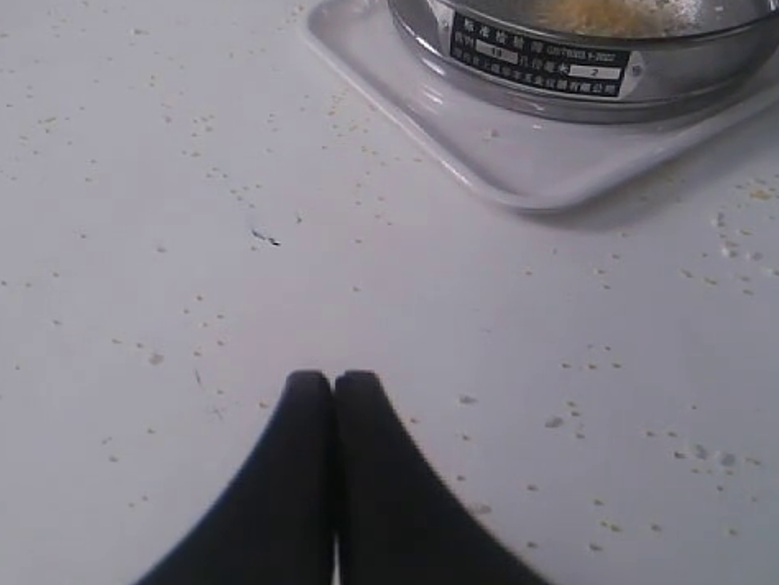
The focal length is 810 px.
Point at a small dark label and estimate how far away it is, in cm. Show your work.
Location: (507, 55)
Edge pixels: (450, 40), (624, 79)
Size in the image = sqrt((624 - 450)^2 + (79 - 40)^2) = 178 px
Physical size ≈ 7.4 cm
Depth = focal length * physical size / size in the image = 810 * 7.4 / 178 = 33.7 cm
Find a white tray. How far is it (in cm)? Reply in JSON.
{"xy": [525, 161], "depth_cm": 34.4}
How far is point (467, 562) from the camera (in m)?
0.071
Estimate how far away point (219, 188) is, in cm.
34.2
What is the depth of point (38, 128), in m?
0.375
